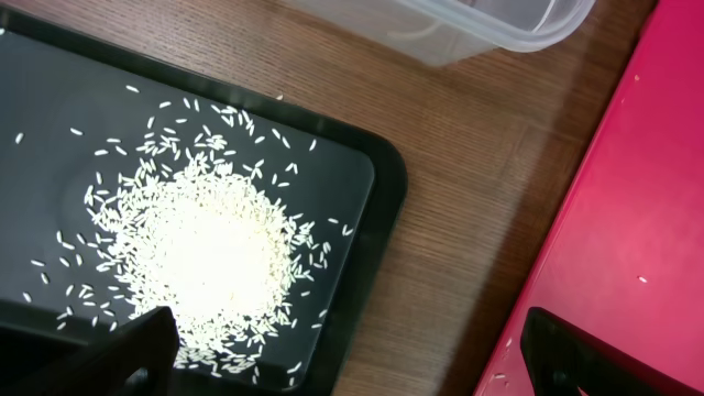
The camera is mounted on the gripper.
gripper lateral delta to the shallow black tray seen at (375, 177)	0.6 inches to the right
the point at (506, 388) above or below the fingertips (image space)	below
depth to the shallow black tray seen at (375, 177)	8.4 inches
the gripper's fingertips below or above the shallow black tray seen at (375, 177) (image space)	below
